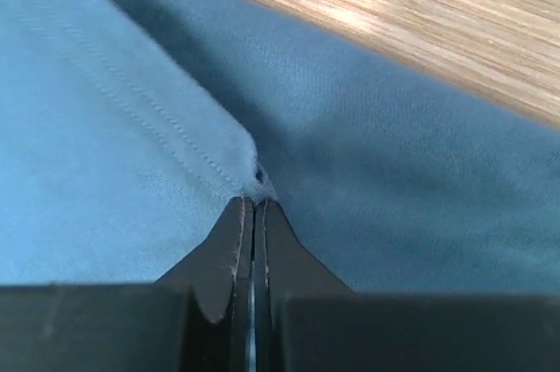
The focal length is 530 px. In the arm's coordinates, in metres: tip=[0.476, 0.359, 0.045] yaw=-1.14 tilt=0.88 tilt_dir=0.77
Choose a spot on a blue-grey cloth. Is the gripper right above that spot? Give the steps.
Blue-grey cloth: pixel (55, 103)
Spot straight below the gripper: (278, 203)
Error right in the picture ~ -0.090 m
Error up in the picture ~ 0.032 m
Picture right, in the arm's axes = (cos(yaw), sin(yaw)) = (cos(-1.14), sin(-1.14)) = (0.418, -0.909)
Picture up, in the arm's axes = (-sin(yaw), cos(yaw)) = (0.909, 0.418)
Move = error right * picture right + error up * picture up = -0.090 * (0.418, -0.909) + 0.032 * (0.909, 0.418) = (-0.009, 0.095) m
Target = tip + move = (0.476, 0.359) + (-0.009, 0.095) = (0.467, 0.454) m
Distance to move = sqrt((-0.009)**2 + 0.095**2) = 0.095 m
Lined up (within 0.02 m)? 0.095 >= 0.02, so no
